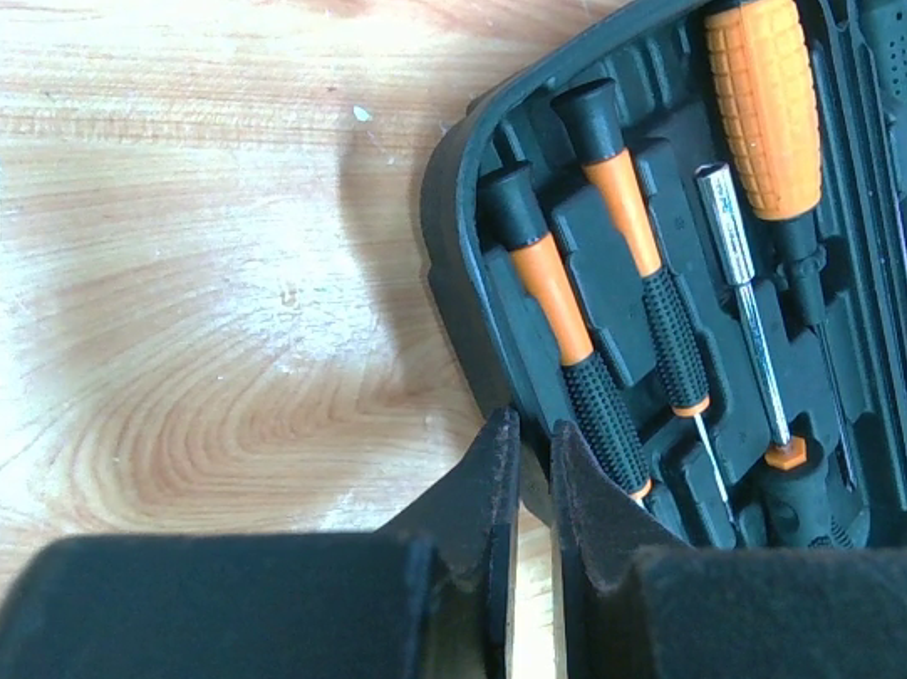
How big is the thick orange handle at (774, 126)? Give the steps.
Actual size ≈ 6.1 cm
Opposite edges: (747, 2), (794, 217)
Size in pixels = √((794 - 747)² + (217 - 2)²) = 220 px
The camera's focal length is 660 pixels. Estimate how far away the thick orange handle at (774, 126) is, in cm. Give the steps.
Depth = focal length · actual size / size in pixels = 660 · 6.1 / 220 = 18.3 cm
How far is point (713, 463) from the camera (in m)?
0.195
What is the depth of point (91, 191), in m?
0.114
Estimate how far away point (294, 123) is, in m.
0.132
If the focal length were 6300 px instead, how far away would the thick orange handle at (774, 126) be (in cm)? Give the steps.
Depth = focal length · actual size / size in pixels = 6300 · 6.1 / 220 = 174.7 cm
